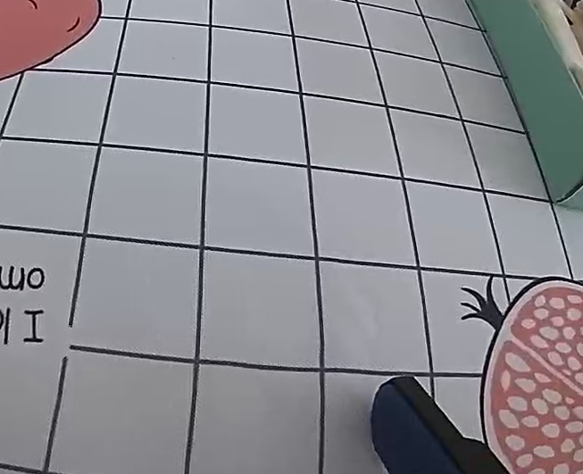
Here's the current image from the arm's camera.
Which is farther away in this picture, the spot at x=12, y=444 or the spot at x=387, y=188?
Ranking the spot at x=12, y=444 and the spot at x=387, y=188 by depth, the farther comes out as the spot at x=387, y=188.
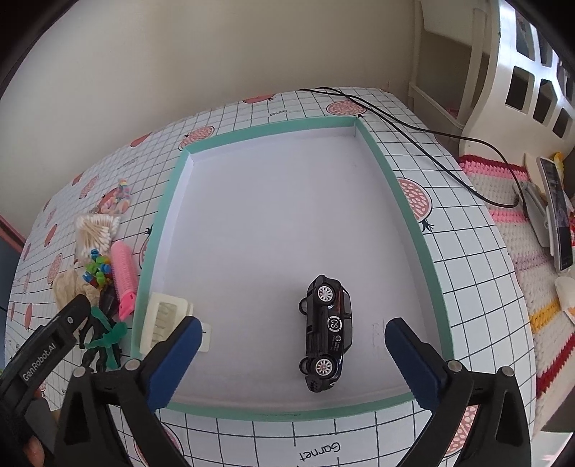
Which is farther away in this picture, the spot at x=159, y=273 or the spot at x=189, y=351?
Ranking the spot at x=159, y=273 and the spot at x=189, y=351 by depth, the farther comes out as the spot at x=159, y=273.
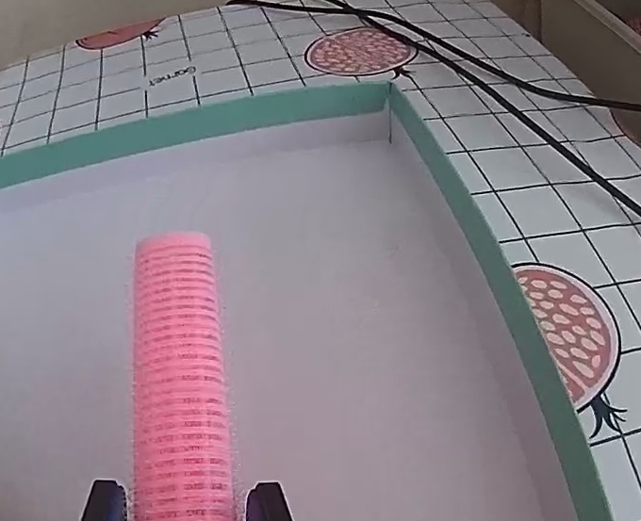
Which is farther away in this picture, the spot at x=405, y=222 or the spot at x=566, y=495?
Ranking the spot at x=405, y=222 and the spot at x=566, y=495 by depth, the farther comes out as the spot at x=405, y=222.
